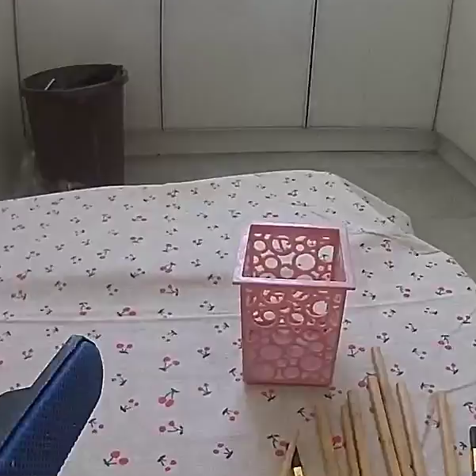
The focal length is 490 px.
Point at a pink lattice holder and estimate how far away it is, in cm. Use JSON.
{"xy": [284, 337], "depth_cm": 33.6}
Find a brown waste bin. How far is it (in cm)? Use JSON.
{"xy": [73, 108], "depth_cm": 93.6}
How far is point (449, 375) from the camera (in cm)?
37.4
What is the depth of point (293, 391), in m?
0.352
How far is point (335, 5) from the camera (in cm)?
123.6
